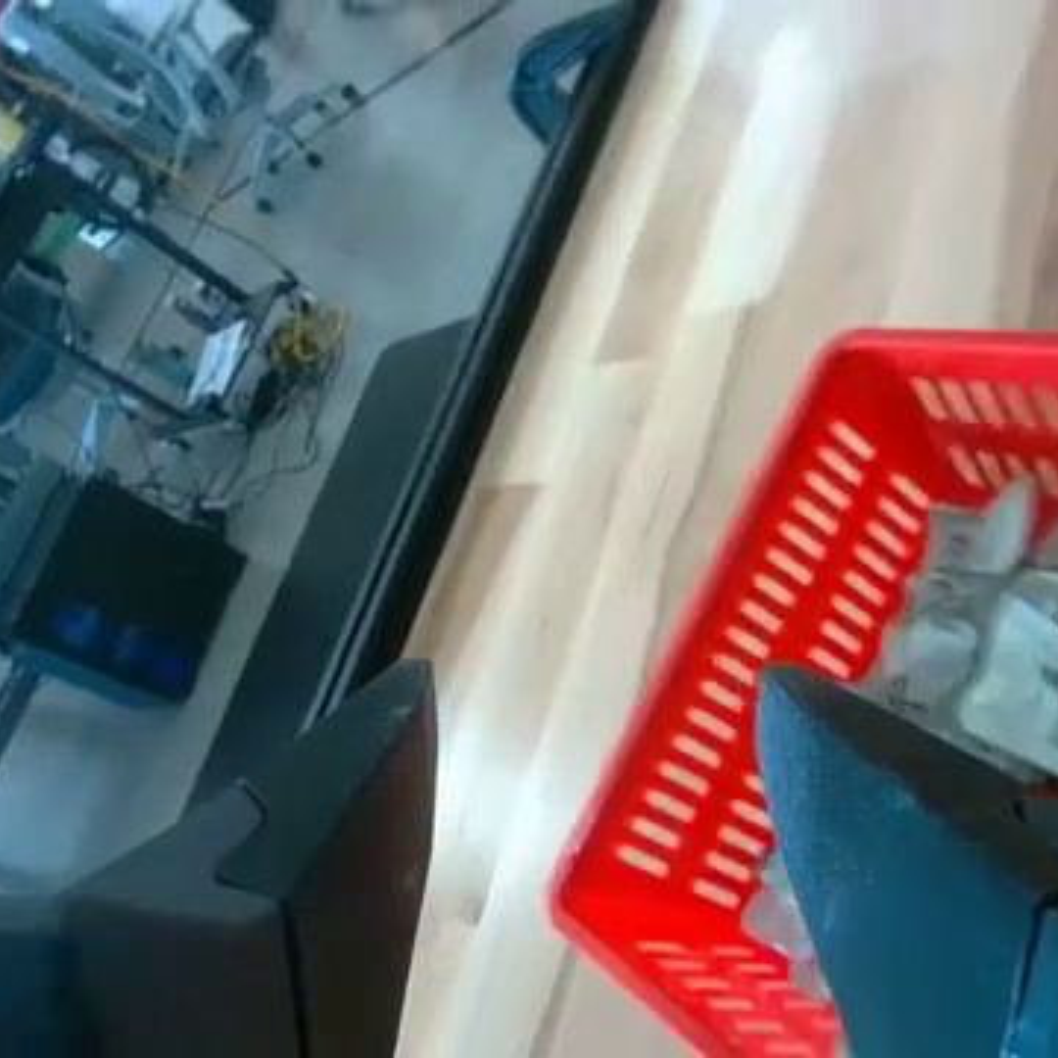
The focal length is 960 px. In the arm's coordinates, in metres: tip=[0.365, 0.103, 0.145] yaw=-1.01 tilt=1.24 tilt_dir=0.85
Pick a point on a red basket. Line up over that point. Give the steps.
Red basket: at (938, 412)
Going straight down, the gripper lands at: (1030, 1021)
Offset right in the picture ≈ 0.039 m (measured in the arm's xy plane; from this camera angle, the point appears left of the landing spot)
Offset up in the picture ≈ 0.113 m
Picture right, in the arm's axes = (cos(yaw), sin(yaw)) = (cos(-1.01), sin(-1.01)) = (0.532, -0.847)
Picture up, in the arm's axes = (-sin(yaw), cos(yaw)) = (0.847, 0.532)
Move = offset right · picture right + offset up · picture up = 0.039 · (0.532, -0.847) + 0.113 · (0.847, 0.532) = (0.116, 0.027) m
Goal = tip + move = (0.365, 0.103) + (0.116, 0.027) = (0.481, 0.130) m
Length of the move = √(0.116² + 0.027²) = 0.119 m
Lined up already (within 0.02 m)? 0.119 ≥ 0.02, so no
